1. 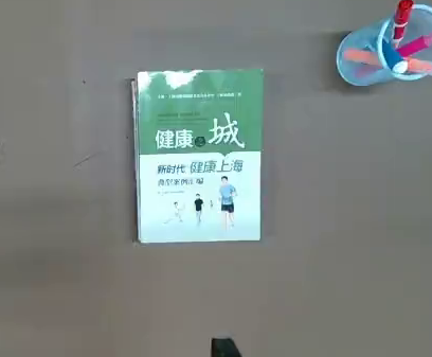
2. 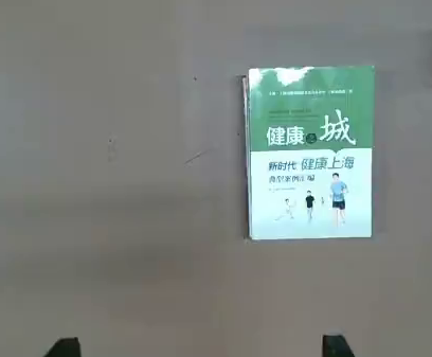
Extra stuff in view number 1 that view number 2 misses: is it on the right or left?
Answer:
right
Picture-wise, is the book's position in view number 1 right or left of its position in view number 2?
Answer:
left
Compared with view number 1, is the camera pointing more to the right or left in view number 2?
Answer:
left
